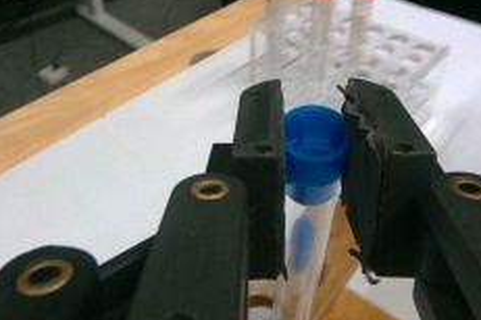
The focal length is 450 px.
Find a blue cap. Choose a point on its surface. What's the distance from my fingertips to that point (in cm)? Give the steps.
Where the fingertips would meet: at (309, 134), depth ≈ 11.4 cm
Blue cap: at (315, 121), depth ≈ 9.7 cm
Ahead = object depth - fingertip depth = 9.7 - 11.4 = -1.7 cm
Right of the fingertips ≈ 0.0 cm
Down from the fingertips ≈ -0.4 cm
Straight-line distance = √(ahead² + right² + down²) = √((-1.7)² + 0.0² + (-0.4)²) = 1.7 cm
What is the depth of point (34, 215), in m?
0.321
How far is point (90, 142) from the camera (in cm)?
38.3
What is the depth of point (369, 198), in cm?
8.2
